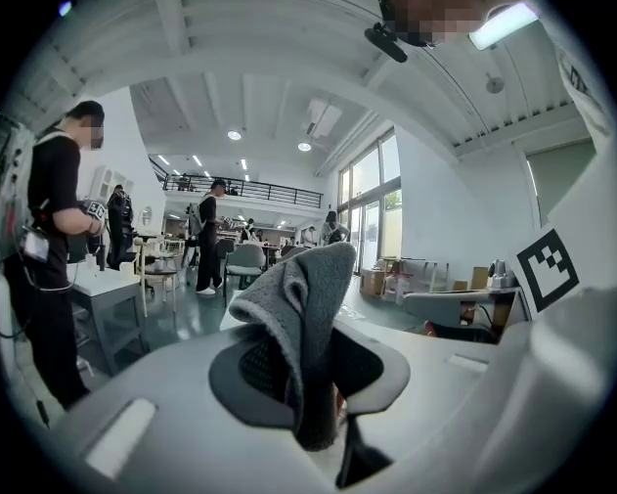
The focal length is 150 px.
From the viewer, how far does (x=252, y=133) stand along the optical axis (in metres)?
4.65

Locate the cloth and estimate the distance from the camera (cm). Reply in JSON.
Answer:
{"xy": [309, 290], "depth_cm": 8.7}

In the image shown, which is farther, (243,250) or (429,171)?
(429,171)

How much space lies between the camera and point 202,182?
195.12 inches

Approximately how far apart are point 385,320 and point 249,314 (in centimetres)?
202.8

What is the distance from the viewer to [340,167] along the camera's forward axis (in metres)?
5.93

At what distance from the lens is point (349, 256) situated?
95 millimetres

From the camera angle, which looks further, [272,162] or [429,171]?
[272,162]

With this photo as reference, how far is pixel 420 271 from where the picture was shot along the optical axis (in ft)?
7.21

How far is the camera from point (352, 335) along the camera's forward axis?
74mm

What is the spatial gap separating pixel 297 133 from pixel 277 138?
34.17 inches

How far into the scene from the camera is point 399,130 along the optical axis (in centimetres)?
280.3

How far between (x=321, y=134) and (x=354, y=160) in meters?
1.62

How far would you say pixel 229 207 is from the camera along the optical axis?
18.476ft

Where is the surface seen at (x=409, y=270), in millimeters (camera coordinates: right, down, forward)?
(1867, 438, 2433)

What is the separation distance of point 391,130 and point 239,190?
599.7 cm

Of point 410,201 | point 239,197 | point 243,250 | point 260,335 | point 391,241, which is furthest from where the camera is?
point 239,197

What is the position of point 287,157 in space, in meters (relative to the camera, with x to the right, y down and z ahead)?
(-0.869, -3.843, 5.707)
